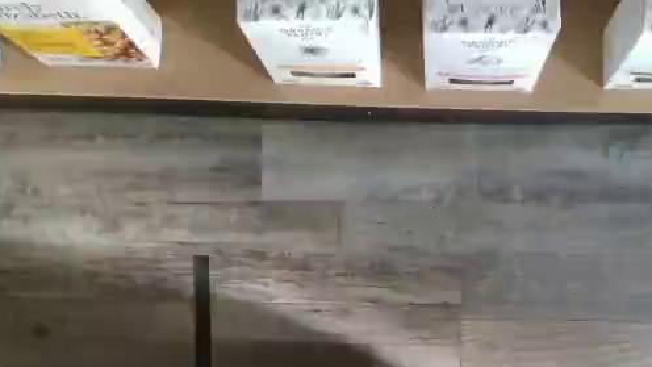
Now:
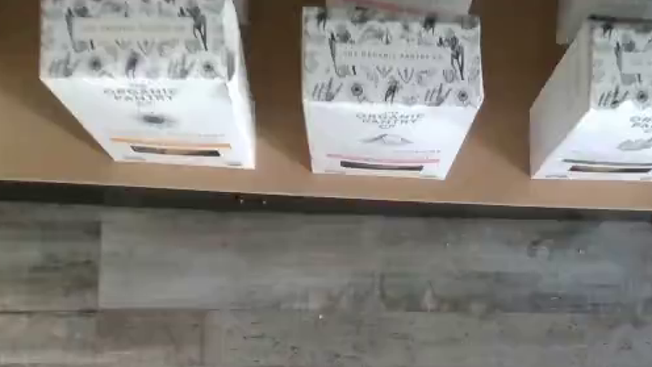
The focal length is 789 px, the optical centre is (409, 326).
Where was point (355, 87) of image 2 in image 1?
[462, 21]
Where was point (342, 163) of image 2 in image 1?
[450, 80]
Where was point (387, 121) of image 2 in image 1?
[486, 46]
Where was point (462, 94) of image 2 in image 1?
[544, 23]
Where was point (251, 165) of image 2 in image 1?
[378, 84]
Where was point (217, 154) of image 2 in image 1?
[354, 76]
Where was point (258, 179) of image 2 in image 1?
[383, 95]
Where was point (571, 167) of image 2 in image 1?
[635, 79]
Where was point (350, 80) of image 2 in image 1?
[458, 16]
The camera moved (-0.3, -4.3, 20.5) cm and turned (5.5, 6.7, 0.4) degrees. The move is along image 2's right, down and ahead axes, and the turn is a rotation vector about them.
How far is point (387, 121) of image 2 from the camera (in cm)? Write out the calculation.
Match in image 1: (486, 46)
Lens distortion: small
With the camera's turn undone = (486, 46) rotated by (-5.5, -6.7, -0.4) degrees = (391, 130)
Disparity in y = 130 − 121 = 9 px, too small to triangulate
Depth by eye ≈ 55.9 cm
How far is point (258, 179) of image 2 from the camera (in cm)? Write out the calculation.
Match in image 1: (383, 95)
Lens distortion: small
With the camera's turn undone = (383, 95) rotated by (-5.5, -6.7, -0.4) degrees = (290, 174)
Disparity in x = 290 − 258 = 32 px
Pixels from centre = 290 − 409 = -119 px
Depth = (focal length × move right − pixels from centre × move ahead) ÷ disparity = (789 × (-0.3) − (-119) × 20.5) ÷ 32 = (-236.7 − (-2439.5)) ÷ 32 = 2202.8 ÷ 32 = 68.8 cm
